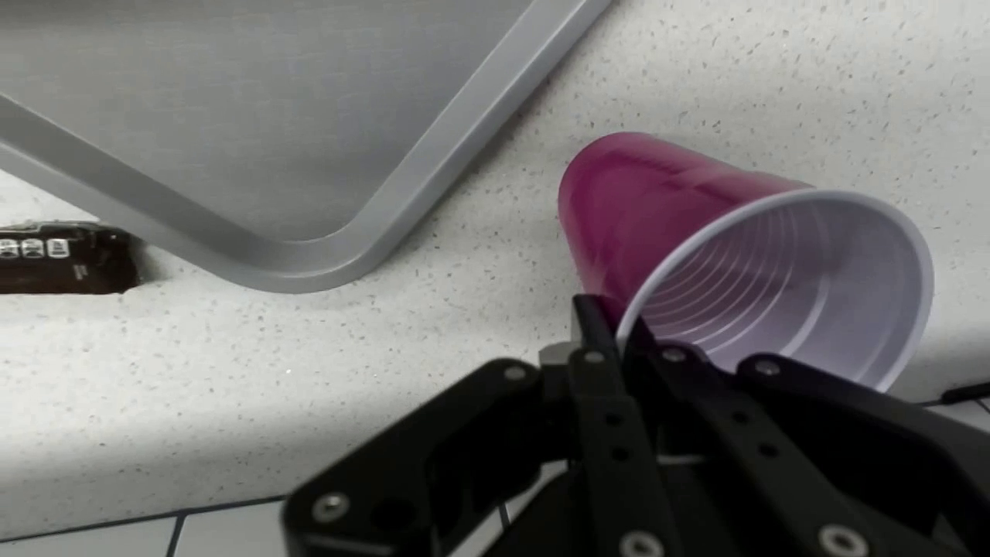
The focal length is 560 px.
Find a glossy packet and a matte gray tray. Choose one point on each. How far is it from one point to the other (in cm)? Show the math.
Glossy packet: at (66, 271), depth ≈ 23.9 cm
Matte gray tray: at (262, 139), depth ≈ 24.4 cm
Gap across the image ≈ 9.9 cm
Depth gap = 24.4 − 23.9 = 0.5 cm
Distance = √(gap across the image² + depth gap²) = √(9.9² + 0.5²) = 9.9 cm
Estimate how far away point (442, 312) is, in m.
0.318
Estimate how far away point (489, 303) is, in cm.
32.1
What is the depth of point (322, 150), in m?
0.251
